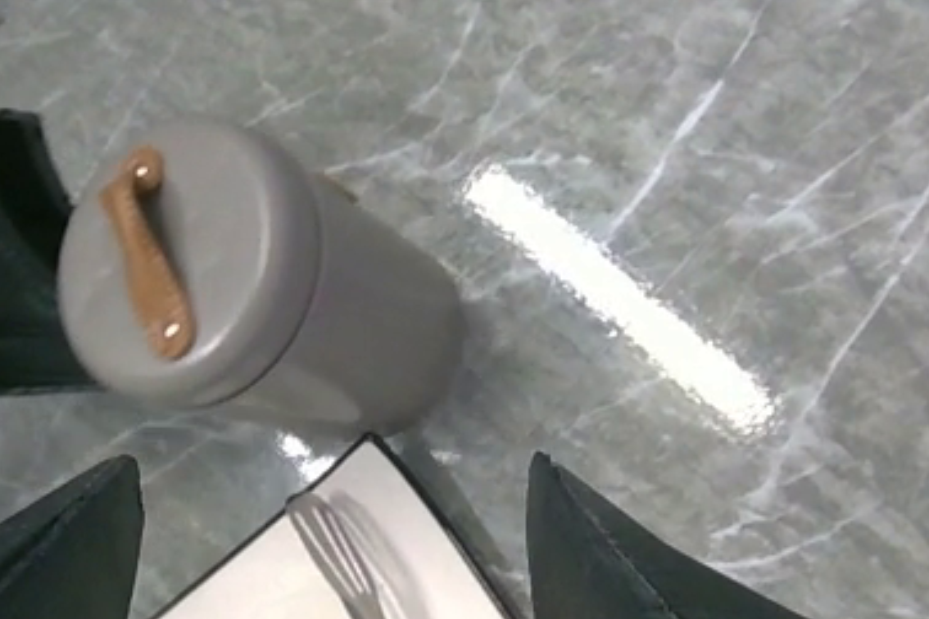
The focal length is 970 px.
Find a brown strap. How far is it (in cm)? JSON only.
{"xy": [160, 305], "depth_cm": 32.5}
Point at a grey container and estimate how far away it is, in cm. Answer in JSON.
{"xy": [325, 318], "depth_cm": 34.4}
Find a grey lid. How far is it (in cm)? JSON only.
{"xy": [232, 212], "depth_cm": 32.2}
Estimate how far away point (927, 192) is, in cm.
38.3
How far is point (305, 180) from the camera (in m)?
0.33
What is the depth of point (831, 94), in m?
0.41
